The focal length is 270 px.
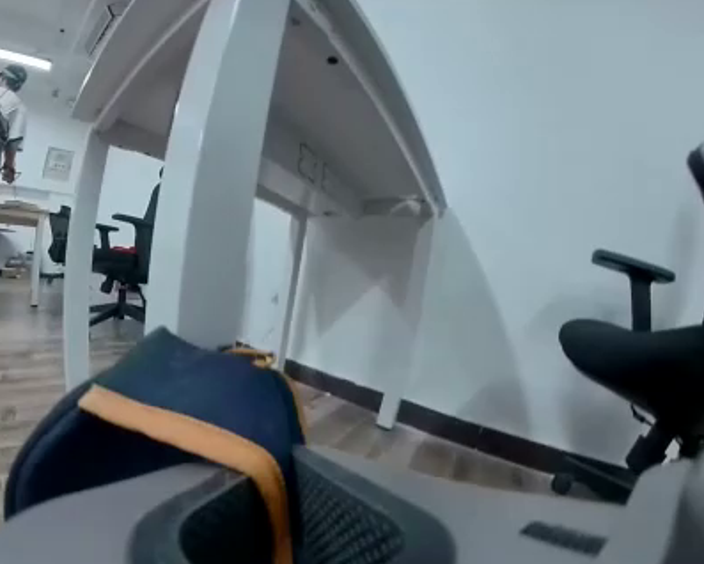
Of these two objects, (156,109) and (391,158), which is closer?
(156,109)

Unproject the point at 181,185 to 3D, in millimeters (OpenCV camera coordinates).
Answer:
(-101, -64, 141)

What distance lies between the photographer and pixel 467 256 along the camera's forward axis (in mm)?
872

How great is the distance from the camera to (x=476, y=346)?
825 millimetres

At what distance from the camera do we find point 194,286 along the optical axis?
14.2cm

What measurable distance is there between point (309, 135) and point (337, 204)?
0.211 m

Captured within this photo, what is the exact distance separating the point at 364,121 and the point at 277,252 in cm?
83.5

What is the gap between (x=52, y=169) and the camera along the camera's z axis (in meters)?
2.425

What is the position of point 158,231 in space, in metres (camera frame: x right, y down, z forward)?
(-0.124, -0.038, 0.146)

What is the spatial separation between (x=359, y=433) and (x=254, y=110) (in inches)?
32.39

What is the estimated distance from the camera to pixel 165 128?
475 millimetres

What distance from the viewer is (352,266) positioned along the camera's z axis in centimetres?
103.2

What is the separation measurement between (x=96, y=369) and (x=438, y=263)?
1276mm

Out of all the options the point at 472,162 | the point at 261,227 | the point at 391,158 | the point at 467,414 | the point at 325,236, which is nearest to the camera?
the point at 391,158

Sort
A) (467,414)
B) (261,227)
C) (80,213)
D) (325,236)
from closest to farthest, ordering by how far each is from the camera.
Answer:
(80,213) → (467,414) → (325,236) → (261,227)

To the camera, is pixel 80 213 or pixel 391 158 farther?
pixel 391 158

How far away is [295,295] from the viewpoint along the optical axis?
1044 millimetres

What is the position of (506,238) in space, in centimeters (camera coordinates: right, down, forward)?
(48.3, -14.1, 82.8)

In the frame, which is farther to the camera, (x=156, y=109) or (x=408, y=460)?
(x=408, y=460)

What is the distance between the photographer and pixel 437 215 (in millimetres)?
842

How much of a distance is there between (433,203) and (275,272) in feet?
2.422

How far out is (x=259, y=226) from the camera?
49.90 inches

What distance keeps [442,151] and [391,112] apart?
594mm
